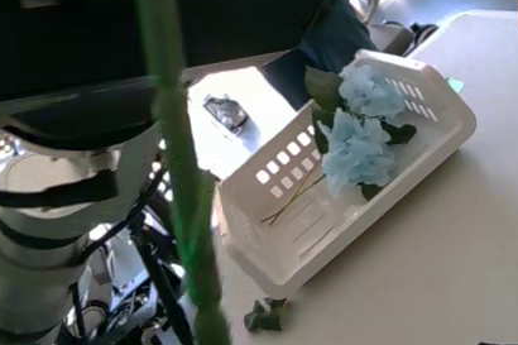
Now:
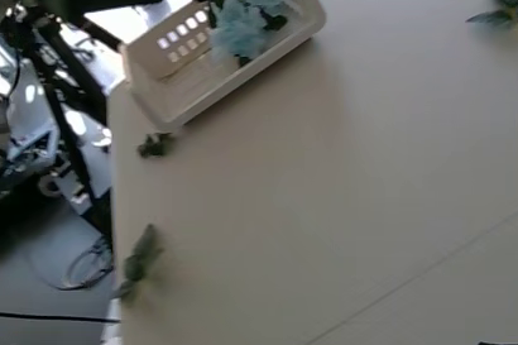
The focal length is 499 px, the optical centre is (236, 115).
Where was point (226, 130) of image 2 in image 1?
[365, 291]
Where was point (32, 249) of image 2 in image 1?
out of view
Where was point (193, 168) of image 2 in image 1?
out of view
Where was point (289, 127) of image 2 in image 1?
[464, 284]
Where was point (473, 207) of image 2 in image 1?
out of view
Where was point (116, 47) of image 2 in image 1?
[209, 184]
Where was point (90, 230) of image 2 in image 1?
out of view
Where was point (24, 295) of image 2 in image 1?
out of view
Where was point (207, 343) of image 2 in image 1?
out of view
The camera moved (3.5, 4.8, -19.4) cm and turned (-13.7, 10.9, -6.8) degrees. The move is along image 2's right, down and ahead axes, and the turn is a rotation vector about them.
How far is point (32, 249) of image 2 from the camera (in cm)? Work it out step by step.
In image 1: out of view, so can't triangulate
Estimated depth ≈ 240.7 cm
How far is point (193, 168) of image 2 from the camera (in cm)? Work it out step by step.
In image 1: out of view, so can't triangulate
Estimated depth ≈ 81.4 cm
